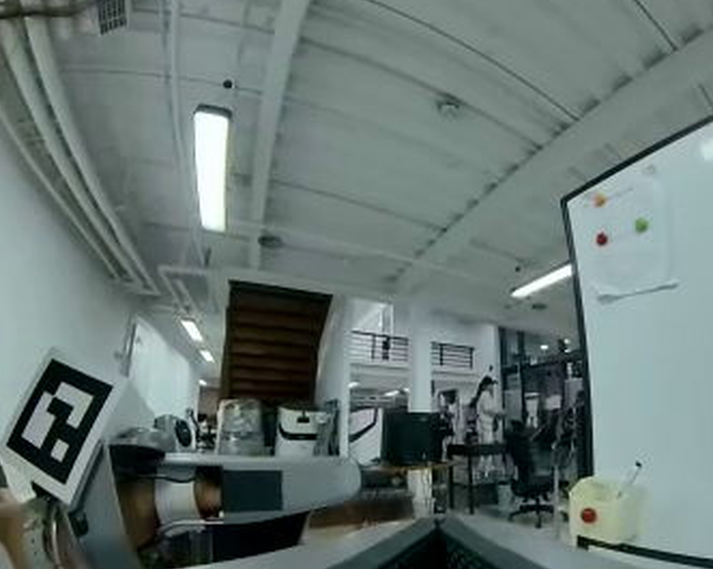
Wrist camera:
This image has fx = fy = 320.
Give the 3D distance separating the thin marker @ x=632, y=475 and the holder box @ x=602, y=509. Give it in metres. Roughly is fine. 0.09 m
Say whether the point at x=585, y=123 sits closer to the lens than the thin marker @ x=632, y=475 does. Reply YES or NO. NO
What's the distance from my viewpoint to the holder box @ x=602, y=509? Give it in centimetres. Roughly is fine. 36 cm
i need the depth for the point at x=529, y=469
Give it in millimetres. 2439 mm
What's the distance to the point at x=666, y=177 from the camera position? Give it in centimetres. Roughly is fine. 48 cm
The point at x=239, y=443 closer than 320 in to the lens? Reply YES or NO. YES
